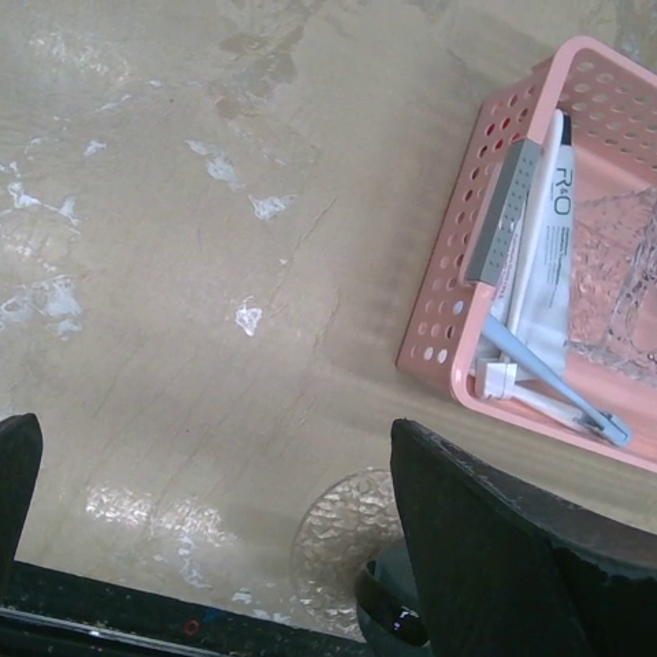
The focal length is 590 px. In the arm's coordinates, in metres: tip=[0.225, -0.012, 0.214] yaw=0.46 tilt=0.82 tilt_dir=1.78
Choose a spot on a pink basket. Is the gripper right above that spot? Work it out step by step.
Pink basket: at (442, 314)
Spot straight below the gripper: (139, 355)
Gap right in the image: about 0.175 m
Gap up in the image: about 0.025 m
Image right, in the arm's axes = (cos(yaw), sin(yaw)) = (cos(0.46), sin(0.46)) = (0.896, 0.444)
Image up, in the arm's axes = (-sin(yaw), cos(yaw)) = (-0.444, 0.896)
Move = gap right * image right + gap up * image up = 0.175 * (0.896, 0.444) + 0.025 * (-0.444, 0.896) = (0.146, 0.100) m
Target = tip + move = (0.225, -0.012) + (0.146, 0.100) = (0.371, 0.088) m
Length of the move = sqrt(0.146^2 + 0.100^2) = 0.177 m
Lined up (within 0.02 m)? 0.177 >= 0.02, so no
